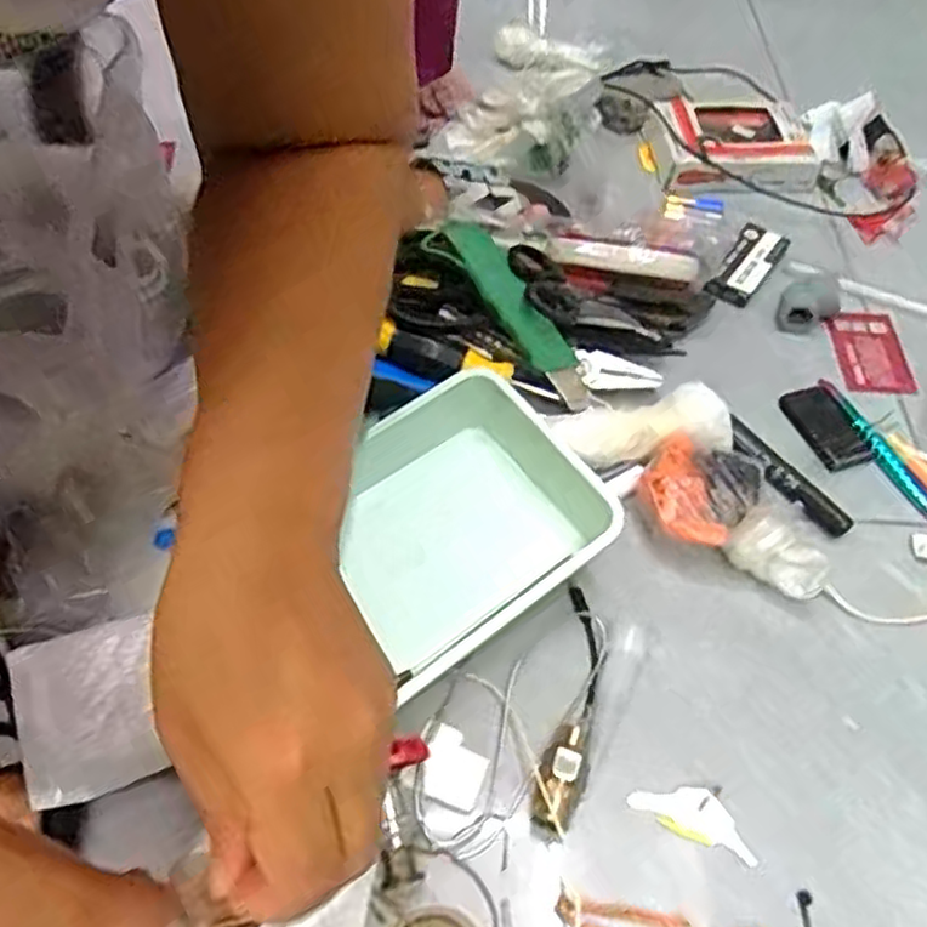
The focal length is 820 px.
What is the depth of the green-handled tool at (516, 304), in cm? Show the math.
Edges: (457, 220), (585, 409)
Real size across the line of sight ≈ 15.5 cm
Size in pixels = sqrt((585 - 457)^2 + (409 - 220)^2) = 228 px
Distance = focal length * real size / size in pixels = 820 * 15.5 / 228 = 55.7 cm
